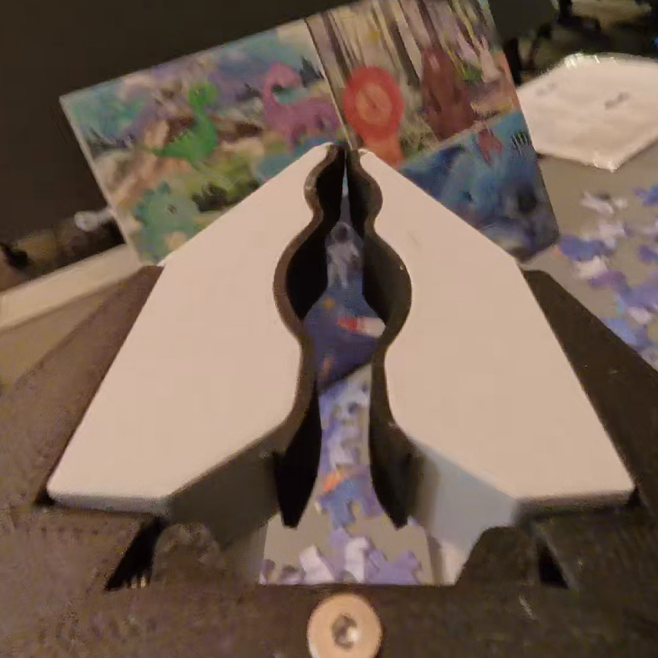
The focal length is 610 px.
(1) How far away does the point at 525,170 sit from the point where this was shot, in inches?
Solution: 17.8 in
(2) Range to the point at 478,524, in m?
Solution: 0.072 m
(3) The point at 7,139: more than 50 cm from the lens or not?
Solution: nope
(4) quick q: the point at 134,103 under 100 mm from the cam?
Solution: nope
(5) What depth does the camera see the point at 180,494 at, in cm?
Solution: 6.9 cm
